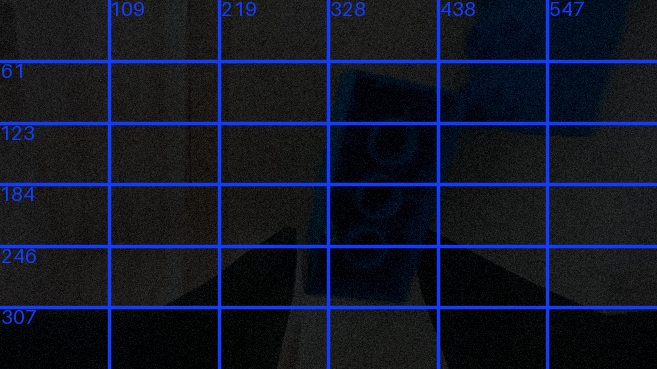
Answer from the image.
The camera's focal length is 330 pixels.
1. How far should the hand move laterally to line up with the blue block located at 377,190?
It's 3 millimeters right.
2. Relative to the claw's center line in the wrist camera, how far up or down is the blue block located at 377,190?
22 millimeters up in the tool frame.
